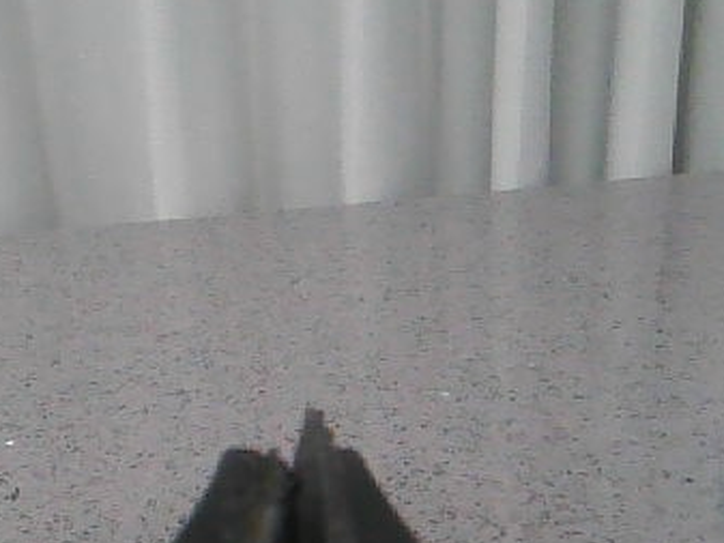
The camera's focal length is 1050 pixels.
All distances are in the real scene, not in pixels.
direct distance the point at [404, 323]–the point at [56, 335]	18.8 cm
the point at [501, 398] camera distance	48.7 cm
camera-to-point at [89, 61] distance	69.3 cm
